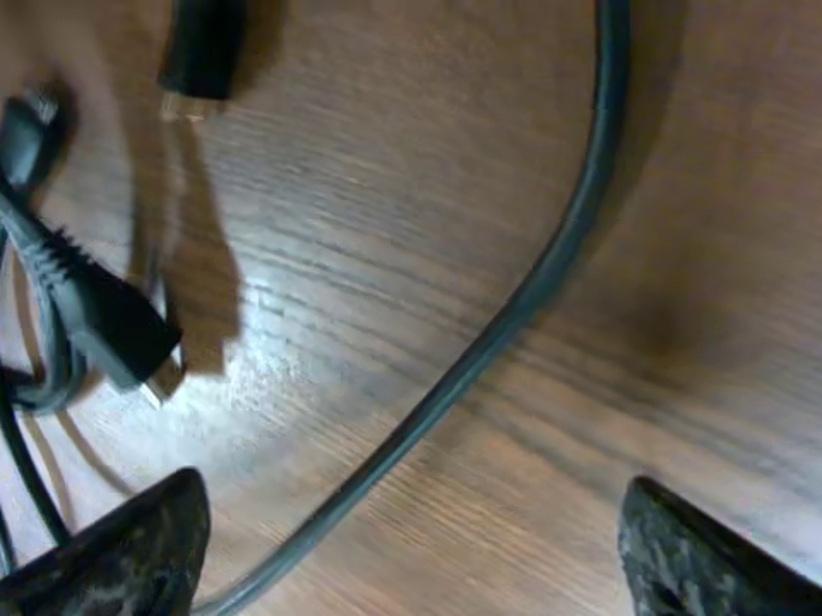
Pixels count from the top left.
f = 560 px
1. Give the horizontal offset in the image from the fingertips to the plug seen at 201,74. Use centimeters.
4.9 to the left
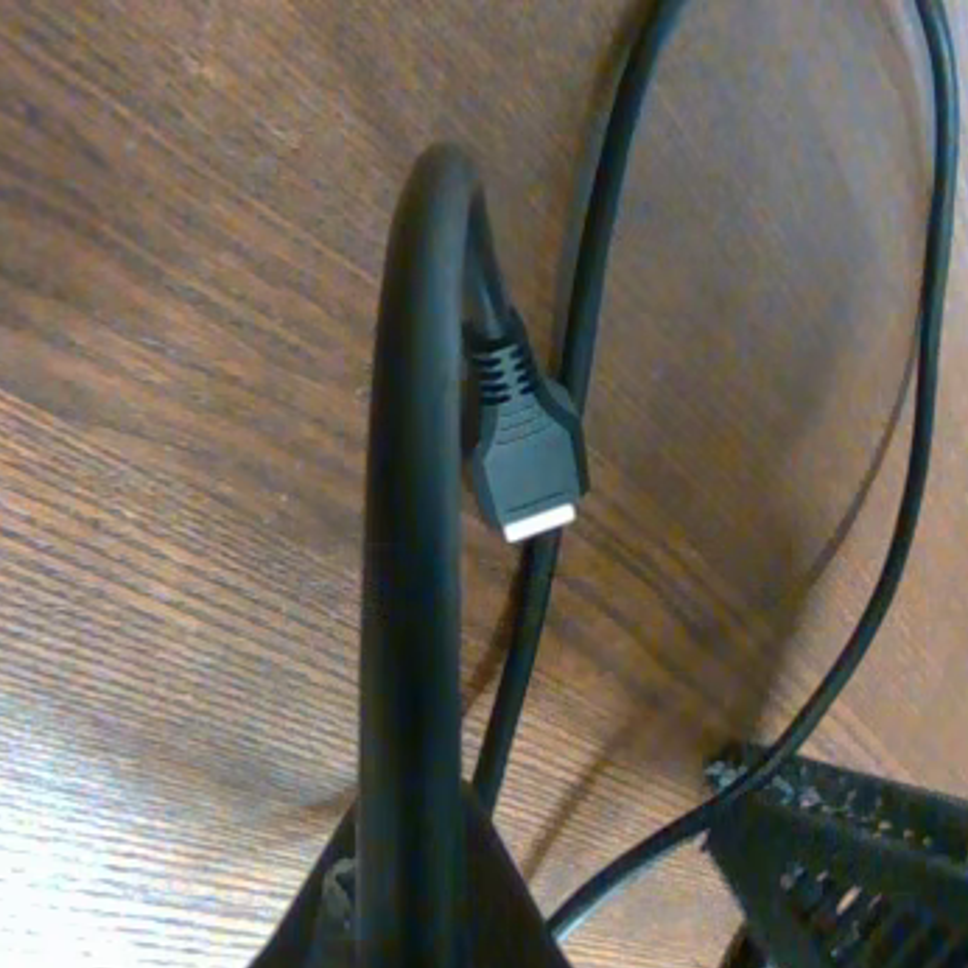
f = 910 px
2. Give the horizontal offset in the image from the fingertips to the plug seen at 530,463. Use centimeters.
1.7 to the right
